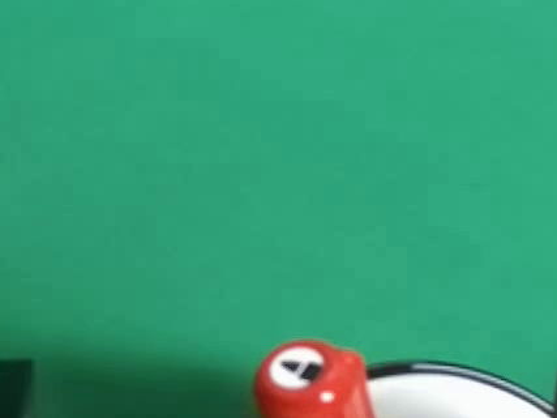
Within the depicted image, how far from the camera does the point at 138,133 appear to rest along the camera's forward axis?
0.928 feet

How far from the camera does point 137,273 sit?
268 millimetres

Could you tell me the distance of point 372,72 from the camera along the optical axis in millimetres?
317

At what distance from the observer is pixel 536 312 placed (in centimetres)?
30.6

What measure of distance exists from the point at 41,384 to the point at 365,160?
12.3 cm

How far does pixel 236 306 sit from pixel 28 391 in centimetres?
13.8

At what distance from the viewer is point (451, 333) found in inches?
11.59

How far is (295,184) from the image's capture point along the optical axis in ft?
0.965

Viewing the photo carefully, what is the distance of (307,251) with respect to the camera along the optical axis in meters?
0.288

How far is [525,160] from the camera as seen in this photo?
0.325 meters

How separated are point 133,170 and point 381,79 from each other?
0.290 feet

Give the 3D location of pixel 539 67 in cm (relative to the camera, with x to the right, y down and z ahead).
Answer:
(8.4, -4.6, 33.9)

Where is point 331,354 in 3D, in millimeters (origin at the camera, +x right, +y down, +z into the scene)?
(9, 24, 162)

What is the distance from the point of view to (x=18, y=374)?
0.469 feet

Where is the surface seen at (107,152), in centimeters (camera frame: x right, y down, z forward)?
(-5.0, -1.7, 27.8)

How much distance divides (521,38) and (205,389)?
164mm
